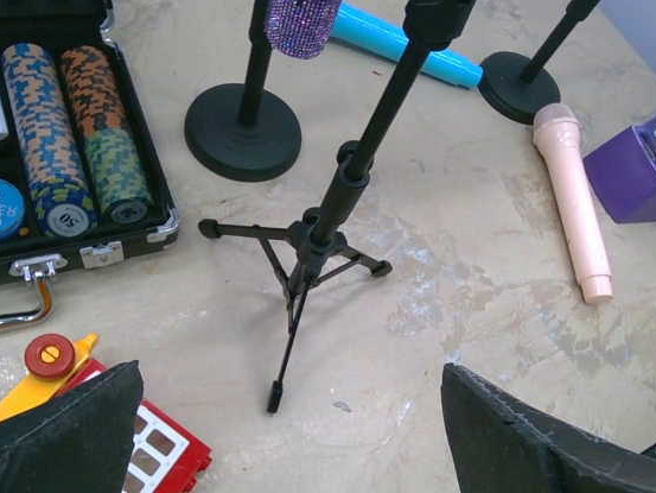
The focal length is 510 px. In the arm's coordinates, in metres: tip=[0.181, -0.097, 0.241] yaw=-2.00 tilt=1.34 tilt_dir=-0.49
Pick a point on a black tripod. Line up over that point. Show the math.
Black tripod: at (434, 35)
Where the gripper would land: (220, 480)
Offset right in the image ≈ 0.048 m
Offset up in the image ≈ 0.131 m
Image right, in the arm's axes = (cos(yaw), sin(yaw)) = (cos(-2.00), sin(-2.00)) = (-0.416, -0.909)
Image up, in the arm's axes = (-sin(yaw), cos(yaw)) = (0.909, -0.416)
Move = offset right · image right + offset up · image up = 0.048 · (-0.416, -0.909) + 0.131 · (0.909, -0.416) = (0.099, -0.098) m
New position = tip + move = (0.181, -0.097) + (0.099, -0.098) = (0.280, -0.195) m
Length of the move = √(0.099² + (-0.098)²) = 0.139 m
Already lined up (within 0.02 m)? 0.139 ≥ 0.02, so no
